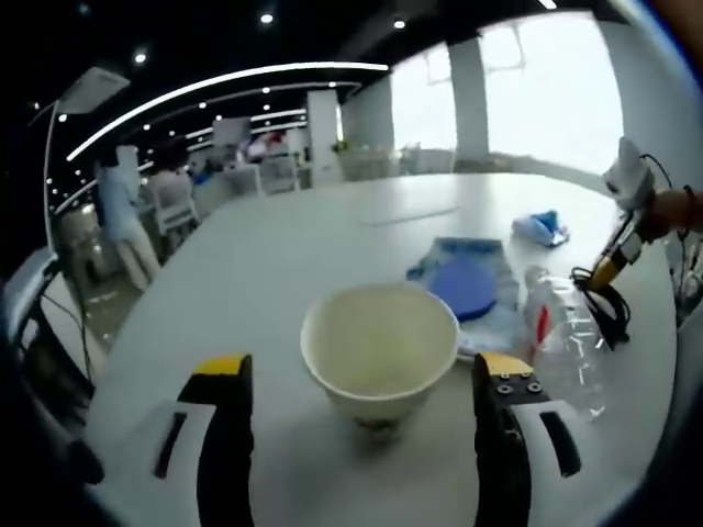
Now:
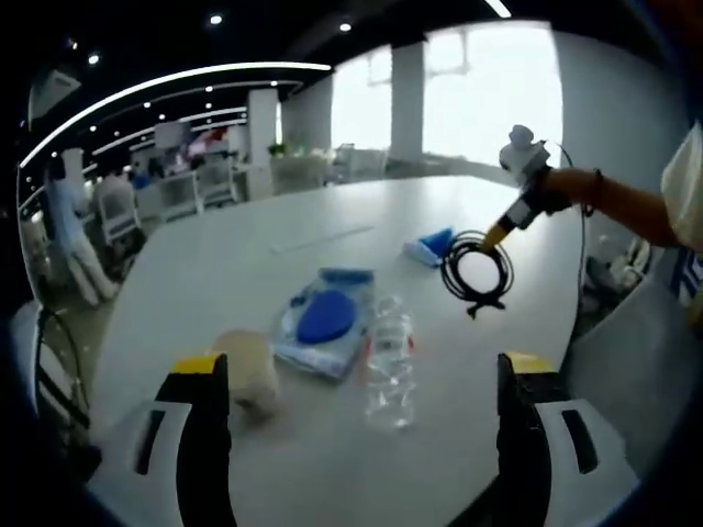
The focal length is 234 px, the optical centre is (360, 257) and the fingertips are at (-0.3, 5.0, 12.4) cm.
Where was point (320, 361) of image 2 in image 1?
[476, 345]
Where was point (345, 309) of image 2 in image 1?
[483, 281]
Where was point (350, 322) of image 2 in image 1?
[494, 296]
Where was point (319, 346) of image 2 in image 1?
[464, 326]
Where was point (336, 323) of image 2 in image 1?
[480, 297]
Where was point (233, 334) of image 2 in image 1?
[352, 295]
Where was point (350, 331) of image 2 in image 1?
[497, 306]
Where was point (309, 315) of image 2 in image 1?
[438, 288]
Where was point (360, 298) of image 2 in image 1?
[495, 269]
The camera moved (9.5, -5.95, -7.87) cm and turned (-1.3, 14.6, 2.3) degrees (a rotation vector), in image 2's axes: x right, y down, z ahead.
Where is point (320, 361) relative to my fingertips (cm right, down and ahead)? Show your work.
In image 1: (476, 345)
Lens distortion: too large to triangulate
Depth by eye ≈ 24.7 cm
Right of the camera ≈ -4.6 cm
Down from the camera ≈ 11.9 cm
From the fingertips = (right, down, depth) - fingertips = (-4.6, 11.9, 24.7) - (-0.3, 5.0, 12.4) = (-4.3, 6.9, 12.3) cm
Between the fingers? no
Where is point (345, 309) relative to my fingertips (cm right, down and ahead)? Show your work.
In image 1: (483, 281)
Lens distortion: too large to triangulate
Depth by eye ≈ 34.0 cm
Right of the camera = (x - centre x) × depth / focal length = (345 - 360) × 34.0 / 234 = -2.2 cm
Down from the camera = (y - centre y) × depth / focal length = (309 - 257) × 34.0 / 234 = 7.6 cm
From the fingertips = (right, down, depth) - fingertips = (-2.2, 7.6, 34.0) - (-0.3, 5.0, 12.4) = (-1.9, 2.6, 21.6) cm
Between the fingers? no
